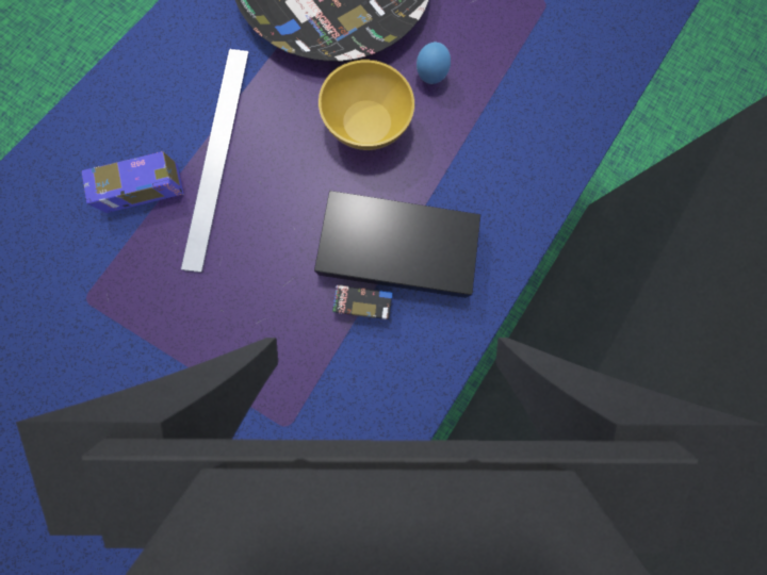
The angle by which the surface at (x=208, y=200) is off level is 0 deg.
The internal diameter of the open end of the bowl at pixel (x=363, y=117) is 0.106 m.
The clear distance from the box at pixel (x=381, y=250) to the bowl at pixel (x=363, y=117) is 0.055 m.
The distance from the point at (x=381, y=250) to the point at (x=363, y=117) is 0.183 m.
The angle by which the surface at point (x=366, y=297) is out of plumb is 90 deg.
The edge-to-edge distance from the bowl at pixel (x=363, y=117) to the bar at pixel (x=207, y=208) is 0.115 m.
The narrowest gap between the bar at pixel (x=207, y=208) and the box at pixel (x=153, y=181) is 0.019 m.
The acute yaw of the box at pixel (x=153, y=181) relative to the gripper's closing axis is 16 deg.
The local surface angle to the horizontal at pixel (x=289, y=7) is 0 deg.
